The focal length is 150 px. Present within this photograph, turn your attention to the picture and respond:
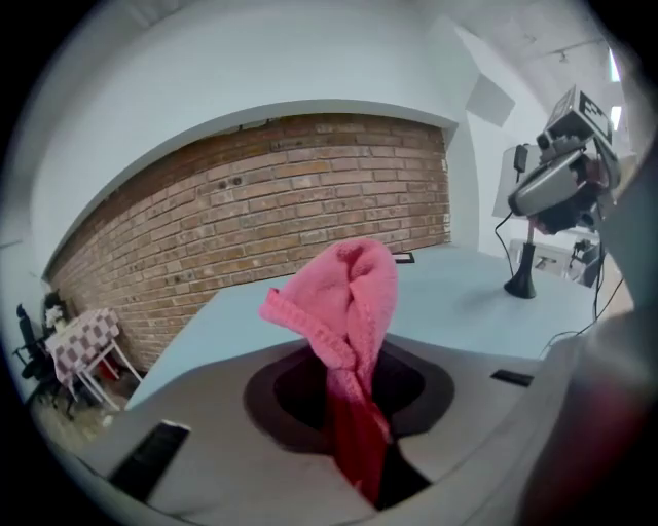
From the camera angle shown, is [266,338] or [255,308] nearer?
[266,338]

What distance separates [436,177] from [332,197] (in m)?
0.589

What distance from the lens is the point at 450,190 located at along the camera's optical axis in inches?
28.29

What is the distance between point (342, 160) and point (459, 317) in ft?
2.267

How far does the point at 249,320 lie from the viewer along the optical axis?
1.281ft

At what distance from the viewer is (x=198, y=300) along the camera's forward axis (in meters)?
0.629

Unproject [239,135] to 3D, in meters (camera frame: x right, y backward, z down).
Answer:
(-0.415, -0.489, -0.531)

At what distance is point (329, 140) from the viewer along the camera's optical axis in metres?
0.571

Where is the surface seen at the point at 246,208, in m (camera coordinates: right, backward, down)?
(-0.380, -0.583, -0.217)

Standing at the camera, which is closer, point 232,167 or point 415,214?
point 232,167

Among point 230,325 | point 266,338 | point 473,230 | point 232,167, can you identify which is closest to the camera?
point 266,338

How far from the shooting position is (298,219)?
0.638 m

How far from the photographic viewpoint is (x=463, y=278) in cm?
41.6

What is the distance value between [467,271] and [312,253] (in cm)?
61.8

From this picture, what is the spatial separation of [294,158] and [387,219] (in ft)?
1.627

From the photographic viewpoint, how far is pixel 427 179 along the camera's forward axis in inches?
27.25

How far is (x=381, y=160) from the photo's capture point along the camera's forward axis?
633 millimetres
